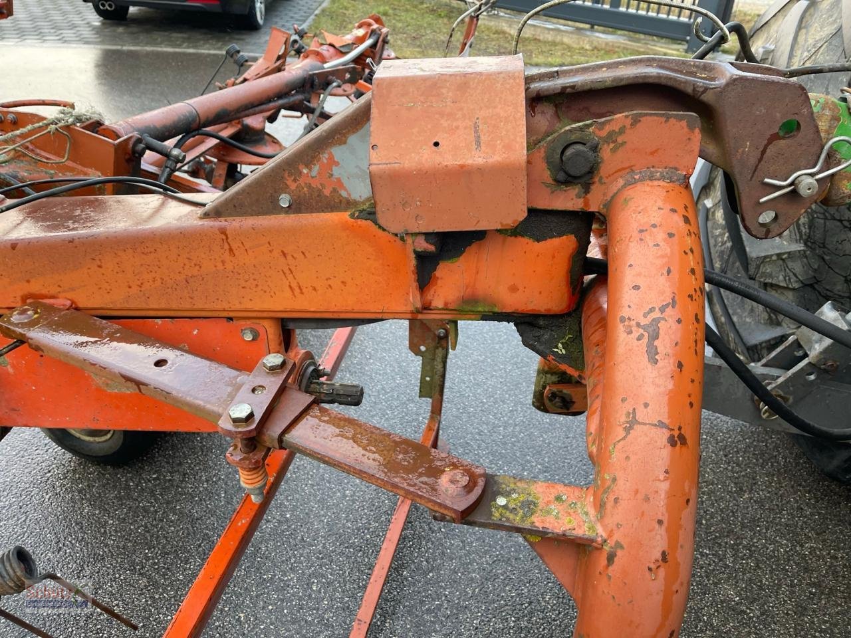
I'm about to grab the orange square metal cover box. How wide is it (m)? Roughly is fine.
Answer: 0.2m.
Let me know the depth of the orange square metal cover box. (in m) Roughly is fine.
Answer: 1.1m.
